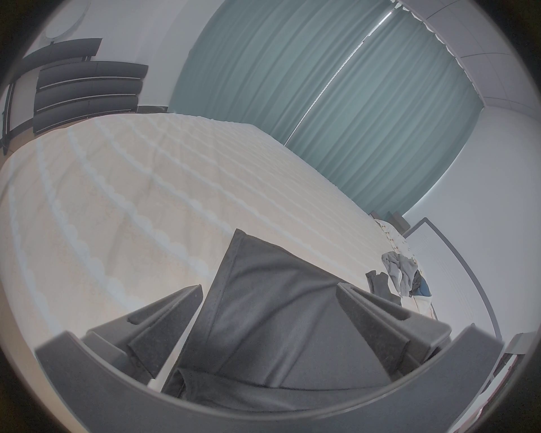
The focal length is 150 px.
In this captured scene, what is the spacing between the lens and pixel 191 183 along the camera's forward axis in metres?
0.24

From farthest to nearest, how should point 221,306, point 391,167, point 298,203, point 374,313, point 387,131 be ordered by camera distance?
point 391,167 → point 387,131 → point 298,203 → point 221,306 → point 374,313

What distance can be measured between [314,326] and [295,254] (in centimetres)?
13.3

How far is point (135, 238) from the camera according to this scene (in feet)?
0.42

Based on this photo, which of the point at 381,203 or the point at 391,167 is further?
the point at 381,203

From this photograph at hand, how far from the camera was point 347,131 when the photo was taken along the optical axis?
4.031 feet

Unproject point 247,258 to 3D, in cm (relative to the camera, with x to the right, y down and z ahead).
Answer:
(-3.2, 5.8, 20.0)

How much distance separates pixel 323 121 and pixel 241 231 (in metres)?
1.52

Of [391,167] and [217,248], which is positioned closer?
[217,248]

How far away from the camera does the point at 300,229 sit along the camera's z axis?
0.35 m

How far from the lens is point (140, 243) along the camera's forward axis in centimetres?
13.0

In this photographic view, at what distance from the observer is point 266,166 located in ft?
1.73

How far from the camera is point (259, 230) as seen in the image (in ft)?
0.87

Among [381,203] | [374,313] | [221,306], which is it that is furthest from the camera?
[381,203]

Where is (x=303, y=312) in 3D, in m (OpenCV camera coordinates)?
(0.047, 0.136, 0.183)

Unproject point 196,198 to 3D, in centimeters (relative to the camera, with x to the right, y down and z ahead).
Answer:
(-12.3, -3.2, 23.0)

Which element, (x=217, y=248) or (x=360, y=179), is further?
(x=360, y=179)

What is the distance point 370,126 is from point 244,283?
1726mm

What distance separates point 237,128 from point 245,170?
541mm

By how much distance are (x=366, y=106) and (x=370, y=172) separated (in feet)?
2.29

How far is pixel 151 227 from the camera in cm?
15.1

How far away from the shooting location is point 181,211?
0.638 feet

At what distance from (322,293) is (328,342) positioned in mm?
83
